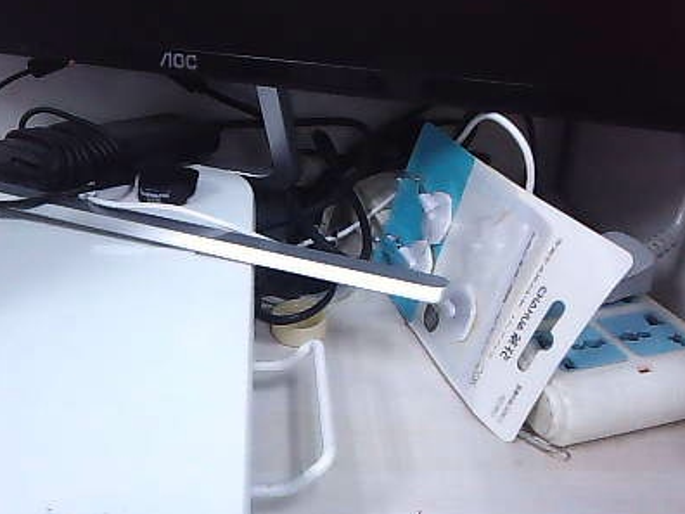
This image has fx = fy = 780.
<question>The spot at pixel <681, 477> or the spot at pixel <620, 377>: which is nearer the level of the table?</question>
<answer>The spot at pixel <681, 477></answer>
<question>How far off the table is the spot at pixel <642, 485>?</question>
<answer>About 0 millimetres</answer>
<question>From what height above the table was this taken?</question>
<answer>About 245 millimetres</answer>
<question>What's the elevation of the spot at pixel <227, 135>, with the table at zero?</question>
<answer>About 65 millimetres</answer>
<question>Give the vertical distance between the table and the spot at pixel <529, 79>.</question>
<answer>About 146 millimetres</answer>
